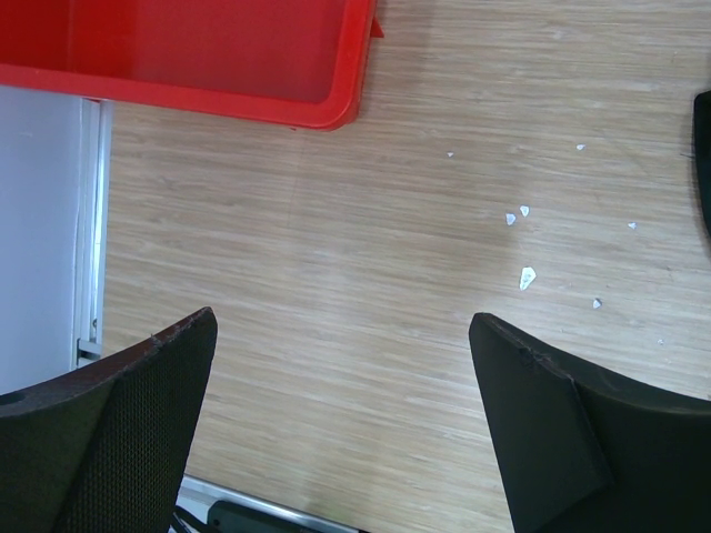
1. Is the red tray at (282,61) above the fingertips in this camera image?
Yep
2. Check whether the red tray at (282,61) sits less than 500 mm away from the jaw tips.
Yep
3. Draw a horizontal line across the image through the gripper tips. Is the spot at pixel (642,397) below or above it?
Below
